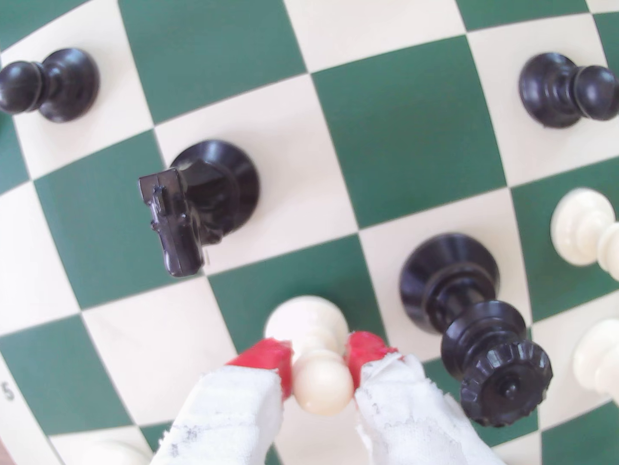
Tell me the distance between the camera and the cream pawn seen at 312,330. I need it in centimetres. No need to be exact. 11
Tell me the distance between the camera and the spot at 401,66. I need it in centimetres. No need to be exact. 11
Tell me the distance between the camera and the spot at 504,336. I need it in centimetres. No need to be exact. 8
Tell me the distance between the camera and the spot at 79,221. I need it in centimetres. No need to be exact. 12
